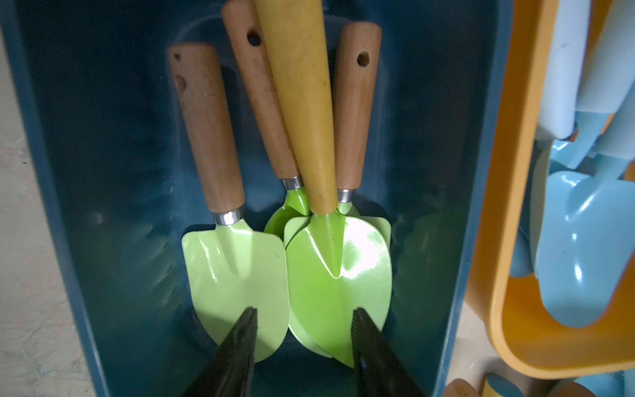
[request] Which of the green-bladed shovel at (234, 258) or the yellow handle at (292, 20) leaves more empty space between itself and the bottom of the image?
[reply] the yellow handle
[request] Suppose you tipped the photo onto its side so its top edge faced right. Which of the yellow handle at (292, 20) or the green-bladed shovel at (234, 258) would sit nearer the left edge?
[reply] the green-bladed shovel
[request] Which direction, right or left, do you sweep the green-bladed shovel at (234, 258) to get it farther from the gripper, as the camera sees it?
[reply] left
